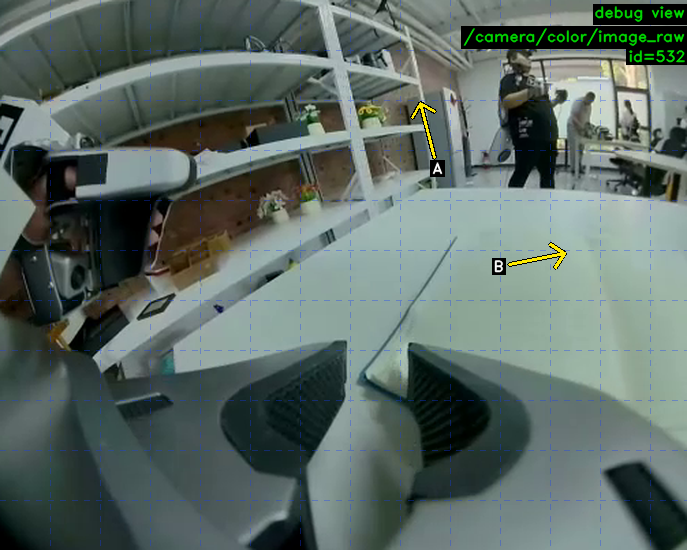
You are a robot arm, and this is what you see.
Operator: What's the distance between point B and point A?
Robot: 194.8cm
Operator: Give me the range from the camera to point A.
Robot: 133.6cm
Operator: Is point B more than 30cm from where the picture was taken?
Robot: No
